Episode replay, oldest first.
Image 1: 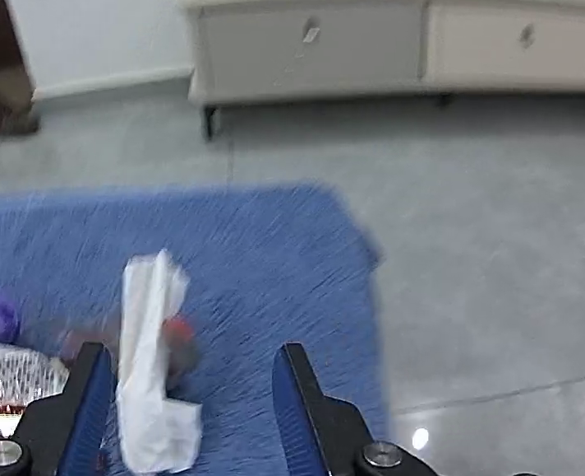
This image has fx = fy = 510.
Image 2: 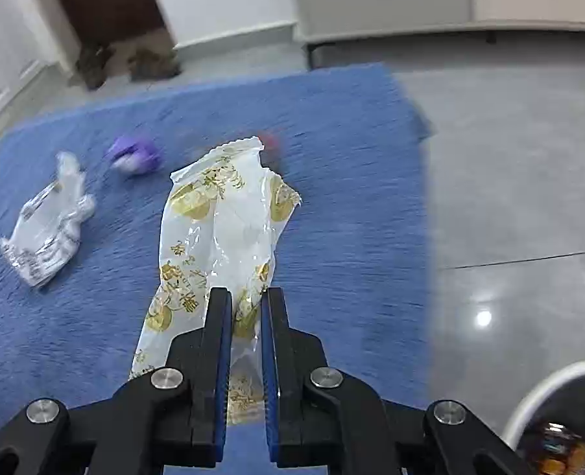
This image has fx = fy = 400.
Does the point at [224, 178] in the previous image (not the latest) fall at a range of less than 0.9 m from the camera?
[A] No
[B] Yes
[A]
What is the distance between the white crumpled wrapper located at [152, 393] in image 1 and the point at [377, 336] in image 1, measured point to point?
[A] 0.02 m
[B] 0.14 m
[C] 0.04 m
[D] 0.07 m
[B]
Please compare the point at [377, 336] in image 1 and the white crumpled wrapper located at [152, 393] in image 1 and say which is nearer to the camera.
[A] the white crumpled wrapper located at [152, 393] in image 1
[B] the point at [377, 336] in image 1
[A]
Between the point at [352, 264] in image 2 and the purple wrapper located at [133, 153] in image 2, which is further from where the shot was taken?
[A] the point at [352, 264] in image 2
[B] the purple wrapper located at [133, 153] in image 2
[B]
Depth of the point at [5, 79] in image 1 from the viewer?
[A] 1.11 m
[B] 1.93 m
[B]
